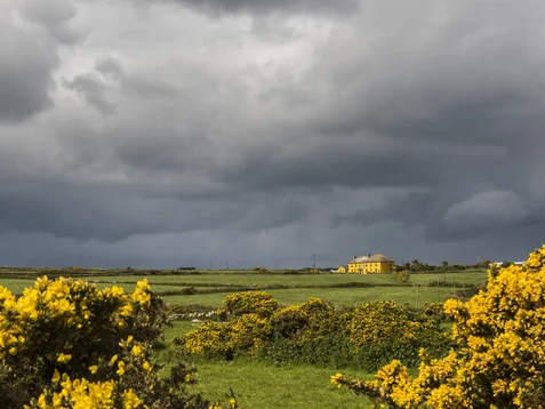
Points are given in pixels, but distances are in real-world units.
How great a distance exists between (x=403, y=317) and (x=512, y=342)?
16.5 meters

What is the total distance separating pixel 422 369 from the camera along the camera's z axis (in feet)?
33.1

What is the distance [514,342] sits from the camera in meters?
8.25

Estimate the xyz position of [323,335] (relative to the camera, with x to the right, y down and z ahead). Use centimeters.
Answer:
(227, 577, 2492)

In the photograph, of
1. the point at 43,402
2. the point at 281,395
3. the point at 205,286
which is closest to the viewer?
the point at 43,402

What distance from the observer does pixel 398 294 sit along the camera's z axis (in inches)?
2285

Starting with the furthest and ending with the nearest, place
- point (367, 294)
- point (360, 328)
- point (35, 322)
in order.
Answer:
point (367, 294), point (360, 328), point (35, 322)

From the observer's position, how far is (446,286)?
6491 centimetres

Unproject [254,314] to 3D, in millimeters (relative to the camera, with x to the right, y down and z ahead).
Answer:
(-897, 5411, 27682)

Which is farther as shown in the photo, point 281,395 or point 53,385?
point 281,395

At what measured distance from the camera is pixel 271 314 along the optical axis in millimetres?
28420

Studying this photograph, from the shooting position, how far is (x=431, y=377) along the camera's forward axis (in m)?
9.73

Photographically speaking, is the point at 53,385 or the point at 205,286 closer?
the point at 53,385

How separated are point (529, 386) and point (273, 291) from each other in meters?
58.5

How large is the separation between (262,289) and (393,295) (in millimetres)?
19495

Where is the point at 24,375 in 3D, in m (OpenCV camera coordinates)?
(-2.32, 1.60, 5.27)

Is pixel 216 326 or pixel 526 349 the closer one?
pixel 526 349

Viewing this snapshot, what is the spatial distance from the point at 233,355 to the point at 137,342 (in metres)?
20.6

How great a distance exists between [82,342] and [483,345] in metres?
6.27

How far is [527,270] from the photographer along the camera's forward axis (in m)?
10.0

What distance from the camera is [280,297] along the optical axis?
58.5m

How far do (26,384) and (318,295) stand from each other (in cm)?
5751

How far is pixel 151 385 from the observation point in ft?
16.9
